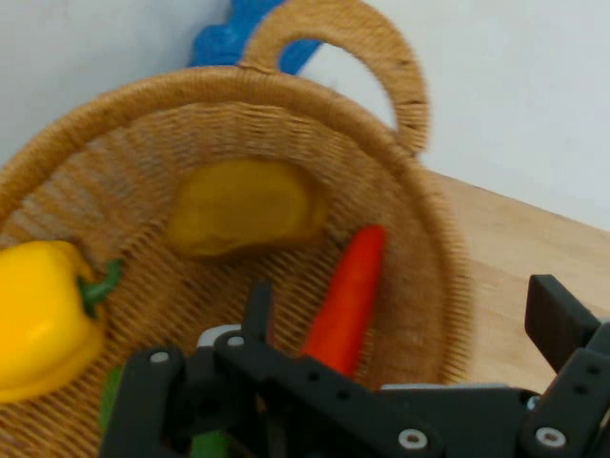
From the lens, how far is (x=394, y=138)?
29.4cm

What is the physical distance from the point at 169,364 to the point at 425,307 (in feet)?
0.620

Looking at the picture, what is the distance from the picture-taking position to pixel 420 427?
3.77 inches

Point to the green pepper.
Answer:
(113, 405)

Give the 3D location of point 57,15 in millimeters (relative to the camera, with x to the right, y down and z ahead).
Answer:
(-174, -149, 409)

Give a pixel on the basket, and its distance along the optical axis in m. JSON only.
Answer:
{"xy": [449, 287], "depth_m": 0.278}

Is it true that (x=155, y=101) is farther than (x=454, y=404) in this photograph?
Yes

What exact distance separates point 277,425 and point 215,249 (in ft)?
0.709

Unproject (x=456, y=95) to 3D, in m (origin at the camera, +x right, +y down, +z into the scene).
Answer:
(0.101, -0.089, 0.388)

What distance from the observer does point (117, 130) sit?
0.330 m

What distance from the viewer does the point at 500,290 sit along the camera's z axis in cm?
33.9

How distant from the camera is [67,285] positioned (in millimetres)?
300

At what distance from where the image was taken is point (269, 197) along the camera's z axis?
0.323 m

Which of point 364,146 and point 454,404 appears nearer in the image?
point 454,404

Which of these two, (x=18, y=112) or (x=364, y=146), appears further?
(x=18, y=112)

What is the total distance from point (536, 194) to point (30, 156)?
0.293 meters

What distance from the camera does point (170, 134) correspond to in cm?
33.7

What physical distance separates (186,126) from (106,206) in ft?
0.229

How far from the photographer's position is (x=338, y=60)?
429mm
